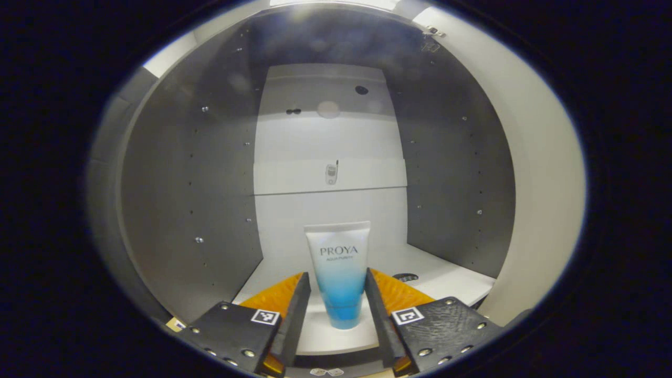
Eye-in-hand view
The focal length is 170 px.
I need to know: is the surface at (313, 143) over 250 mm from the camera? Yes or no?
Yes.
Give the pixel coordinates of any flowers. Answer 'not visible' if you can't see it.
not visible
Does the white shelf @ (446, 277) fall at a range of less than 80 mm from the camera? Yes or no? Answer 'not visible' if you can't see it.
No.
